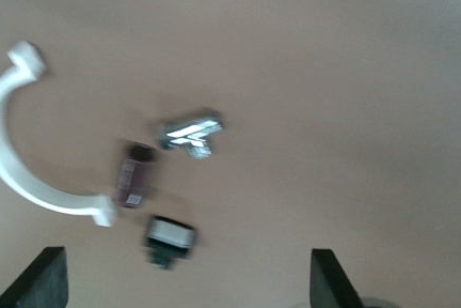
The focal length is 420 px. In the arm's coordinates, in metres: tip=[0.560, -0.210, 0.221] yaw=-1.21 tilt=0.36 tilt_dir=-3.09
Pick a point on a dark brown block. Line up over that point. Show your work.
Dark brown block: at (133, 176)
Going straight down, the gripper lands at: (231, 78)
Error right in the image ≈ -0.093 m
Error up in the image ≈ -0.094 m
Image right, in the arm's axes = (cos(yaw), sin(yaw)) = (cos(-1.21), sin(-1.21)) = (0.353, -0.936)
Image up, in the arm's axes = (-sin(yaw), cos(yaw)) = (0.936, 0.353)
Move = error right × image right + error up × image up = -0.093 × (0.353, -0.936) + (-0.094) × (0.936, 0.353) = (-0.121, 0.054) m
Goal = tip + move = (0.560, -0.210) + (-0.121, 0.054) = (0.439, -0.156) m
Length of the move = √((-0.121)² + 0.054²) = 0.133 m
Lined up already (within 0.02 m)? 0.133 ≥ 0.02, so no
